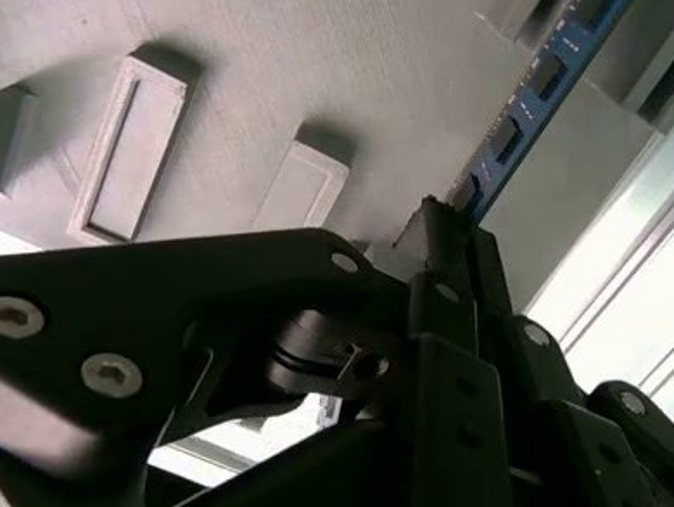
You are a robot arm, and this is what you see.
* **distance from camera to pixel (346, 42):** 7.4 inches
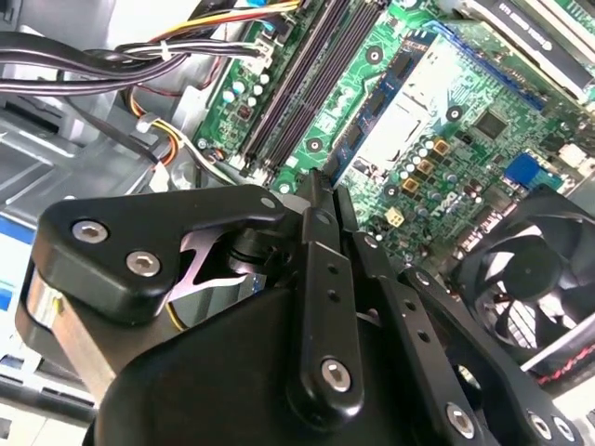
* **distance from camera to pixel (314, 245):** 3.9 inches
